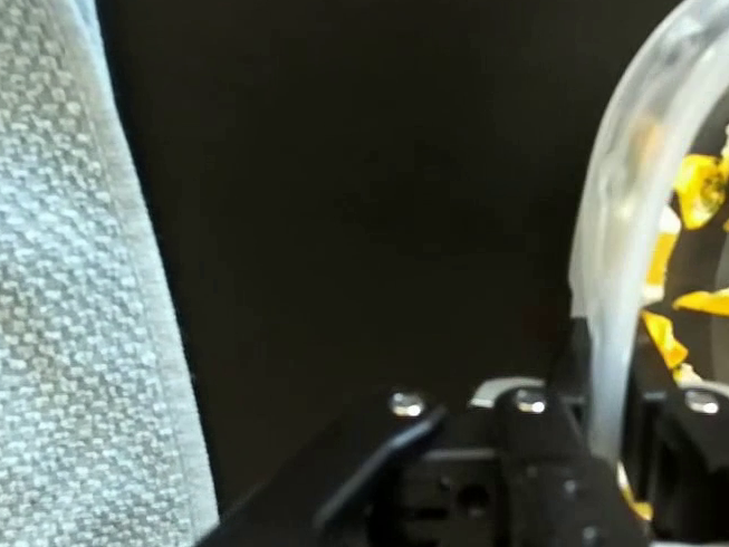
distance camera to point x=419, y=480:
10.9 cm
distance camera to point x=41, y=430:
22.8 cm
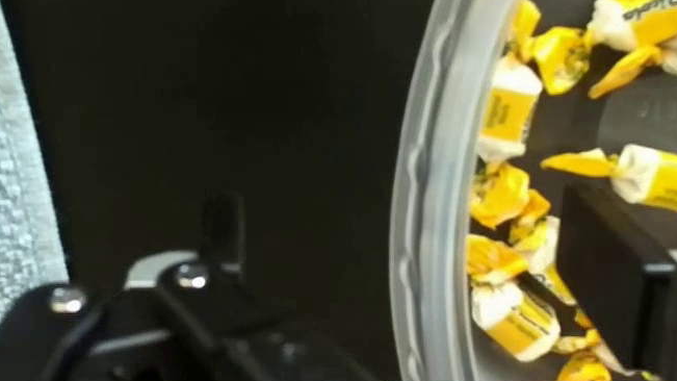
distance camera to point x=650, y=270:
13.4 cm
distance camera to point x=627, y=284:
14.0 cm
